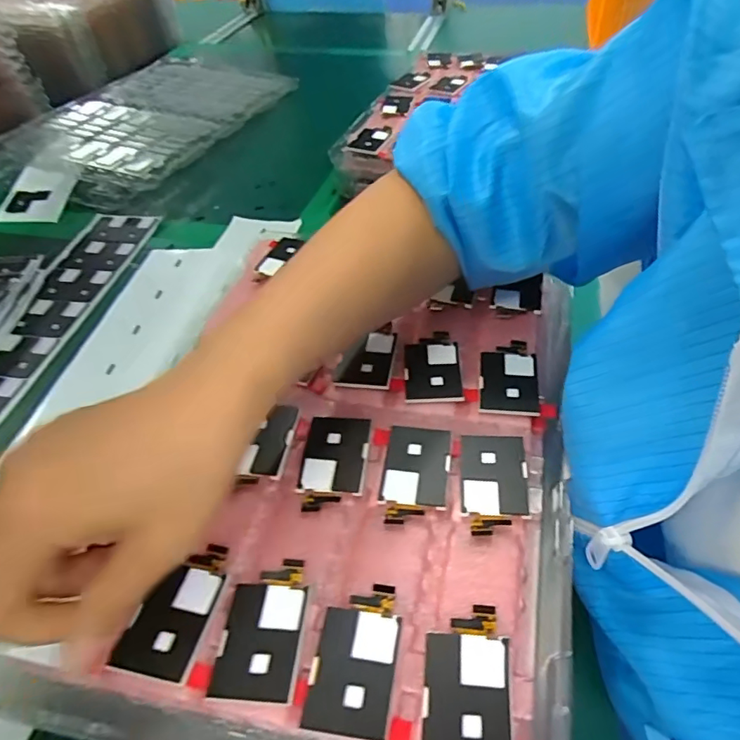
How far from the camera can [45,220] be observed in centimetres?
60.2

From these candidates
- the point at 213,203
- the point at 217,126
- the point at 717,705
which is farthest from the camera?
the point at 217,126

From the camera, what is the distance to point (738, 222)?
0.159 m

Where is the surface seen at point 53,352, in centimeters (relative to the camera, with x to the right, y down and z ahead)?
(-26.8, -1.4, 45.5)

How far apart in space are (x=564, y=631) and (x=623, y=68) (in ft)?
0.802

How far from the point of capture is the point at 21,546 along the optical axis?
0.577ft

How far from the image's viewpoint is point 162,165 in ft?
2.030

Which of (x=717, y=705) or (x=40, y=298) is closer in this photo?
(x=717, y=705)

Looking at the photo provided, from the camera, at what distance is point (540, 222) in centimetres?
26.3

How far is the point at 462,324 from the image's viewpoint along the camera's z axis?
34.6cm

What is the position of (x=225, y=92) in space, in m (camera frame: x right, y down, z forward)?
(-0.199, -0.388, 0.742)

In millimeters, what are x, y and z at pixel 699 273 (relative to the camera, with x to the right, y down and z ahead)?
(120, -35, 177)

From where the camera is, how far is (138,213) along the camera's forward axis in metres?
0.594

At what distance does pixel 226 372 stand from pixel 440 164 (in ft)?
0.512

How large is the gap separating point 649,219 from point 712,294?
75mm

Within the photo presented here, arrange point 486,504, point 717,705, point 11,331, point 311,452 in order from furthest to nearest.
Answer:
point 11,331, point 311,452, point 486,504, point 717,705

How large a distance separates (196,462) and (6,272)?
1.414ft

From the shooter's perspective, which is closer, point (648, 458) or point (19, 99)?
point (648, 458)

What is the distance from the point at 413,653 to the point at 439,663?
14 mm

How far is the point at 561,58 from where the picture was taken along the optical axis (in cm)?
26.5

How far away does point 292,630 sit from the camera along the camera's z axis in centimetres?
22.2

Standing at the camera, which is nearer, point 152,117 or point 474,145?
point 474,145

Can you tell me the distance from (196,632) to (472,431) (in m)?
0.171
